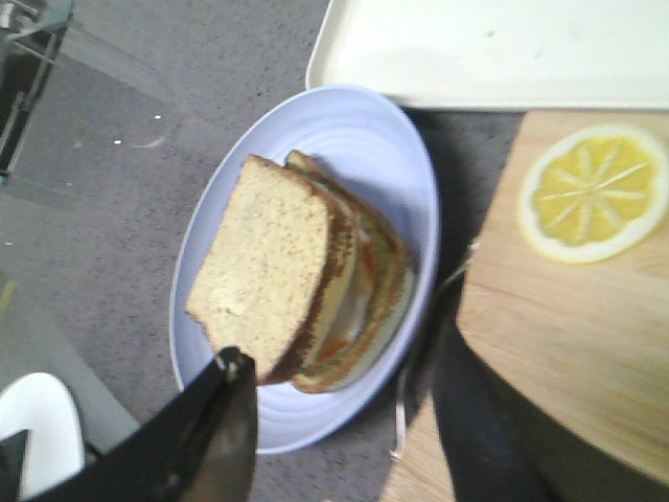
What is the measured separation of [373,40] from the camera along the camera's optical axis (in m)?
0.350

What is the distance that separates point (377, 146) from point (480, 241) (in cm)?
9.7

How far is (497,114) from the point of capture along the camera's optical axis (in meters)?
0.269

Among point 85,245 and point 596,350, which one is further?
point 85,245

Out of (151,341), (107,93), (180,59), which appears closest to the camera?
(151,341)

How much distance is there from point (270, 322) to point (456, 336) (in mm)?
91

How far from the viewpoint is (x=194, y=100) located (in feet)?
1.661

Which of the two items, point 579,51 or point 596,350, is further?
point 579,51

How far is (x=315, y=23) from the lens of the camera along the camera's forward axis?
405 mm

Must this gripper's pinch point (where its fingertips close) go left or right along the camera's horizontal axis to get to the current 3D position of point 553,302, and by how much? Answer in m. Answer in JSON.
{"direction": "right", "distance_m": 0.087}

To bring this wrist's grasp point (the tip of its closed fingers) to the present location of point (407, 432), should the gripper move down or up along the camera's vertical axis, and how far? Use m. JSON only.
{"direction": "down", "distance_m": 0.058}

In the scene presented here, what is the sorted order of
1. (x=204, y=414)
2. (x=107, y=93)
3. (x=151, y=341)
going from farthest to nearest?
(x=107, y=93) → (x=151, y=341) → (x=204, y=414)

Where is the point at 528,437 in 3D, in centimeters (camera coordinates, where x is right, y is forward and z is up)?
(2.8, 7.5, -2.9)

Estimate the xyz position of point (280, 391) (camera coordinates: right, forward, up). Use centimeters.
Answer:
(-3.1, 32.1, -9.5)

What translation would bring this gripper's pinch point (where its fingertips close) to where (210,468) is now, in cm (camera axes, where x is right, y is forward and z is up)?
(-2.1, -3.9, -0.2)

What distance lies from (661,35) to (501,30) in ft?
0.261

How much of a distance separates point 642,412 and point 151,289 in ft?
1.284

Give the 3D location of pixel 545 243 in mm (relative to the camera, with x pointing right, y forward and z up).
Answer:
(89, 215, -2)

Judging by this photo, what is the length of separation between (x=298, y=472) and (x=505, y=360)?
146mm

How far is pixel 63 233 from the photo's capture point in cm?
64.5

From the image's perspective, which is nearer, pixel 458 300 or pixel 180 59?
pixel 458 300

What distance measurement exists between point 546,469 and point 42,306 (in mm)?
670

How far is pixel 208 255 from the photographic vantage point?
0.315 m

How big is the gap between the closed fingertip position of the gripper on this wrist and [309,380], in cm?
16.5

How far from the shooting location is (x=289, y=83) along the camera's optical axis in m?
0.409

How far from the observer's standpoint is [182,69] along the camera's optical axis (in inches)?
21.42

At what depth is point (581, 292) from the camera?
204mm
